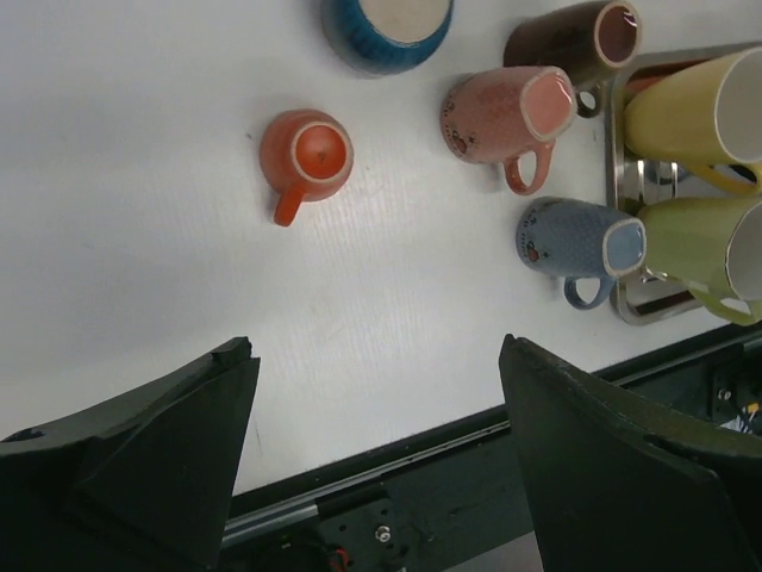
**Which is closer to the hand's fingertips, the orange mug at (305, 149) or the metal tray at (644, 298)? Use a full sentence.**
For the orange mug at (305, 149) versus the metal tray at (644, 298), the item nearer the tool tip is the orange mug.

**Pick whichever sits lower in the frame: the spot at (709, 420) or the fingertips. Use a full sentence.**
In the frame, the spot at (709, 420) appears lower than the fingertips.

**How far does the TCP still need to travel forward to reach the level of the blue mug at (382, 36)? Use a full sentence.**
The along-axis distance from the fingertips to the blue mug at (382, 36) works out to 21.8 centimetres.

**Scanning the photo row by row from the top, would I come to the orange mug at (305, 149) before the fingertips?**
Yes.

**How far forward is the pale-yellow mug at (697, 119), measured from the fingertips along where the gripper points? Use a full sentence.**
The forward distance from the fingertips along the approach axis to the pale-yellow mug at (697, 119) is 24.1 centimetres.

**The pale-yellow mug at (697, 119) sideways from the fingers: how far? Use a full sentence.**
In the left-right direction, the pale-yellow mug at (697, 119) is displaced from the claw by 23.8 centimetres right.

